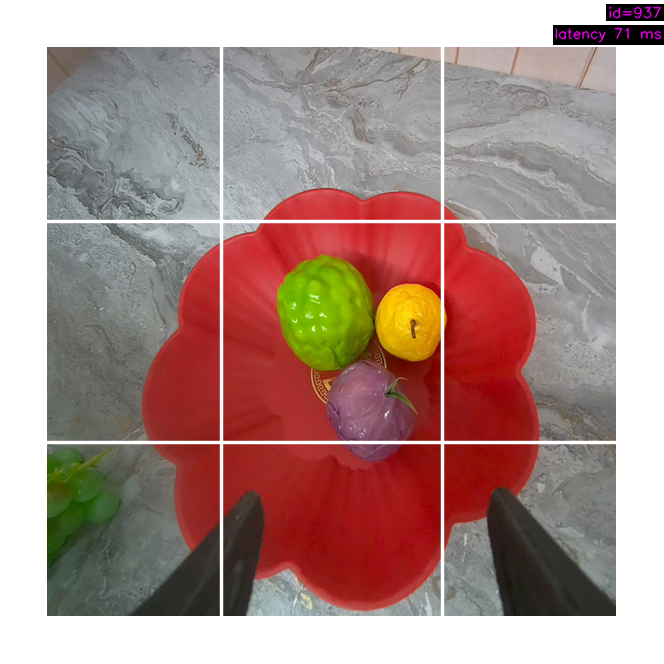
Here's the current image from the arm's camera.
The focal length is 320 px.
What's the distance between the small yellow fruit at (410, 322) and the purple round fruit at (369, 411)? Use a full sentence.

Measured point to point, the small yellow fruit at (410, 322) and the purple round fruit at (369, 411) are 0.06 m apart.

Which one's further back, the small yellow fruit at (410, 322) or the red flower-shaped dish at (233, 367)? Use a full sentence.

Of the small yellow fruit at (410, 322) and the red flower-shaped dish at (233, 367), the one farther from the camera is the red flower-shaped dish.

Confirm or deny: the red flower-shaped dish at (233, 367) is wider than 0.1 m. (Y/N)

Y

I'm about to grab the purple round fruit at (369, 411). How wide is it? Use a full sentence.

The breadth of the purple round fruit at (369, 411) is about 0.04 m.

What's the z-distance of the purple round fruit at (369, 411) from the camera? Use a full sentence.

From the lens, the purple round fruit at (369, 411) is about 0.18 m away.

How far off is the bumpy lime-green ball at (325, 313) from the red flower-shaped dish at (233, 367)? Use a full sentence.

The distance separating the red flower-shaped dish at (233, 367) and the bumpy lime-green ball at (325, 313) is roughly 0.10 m.

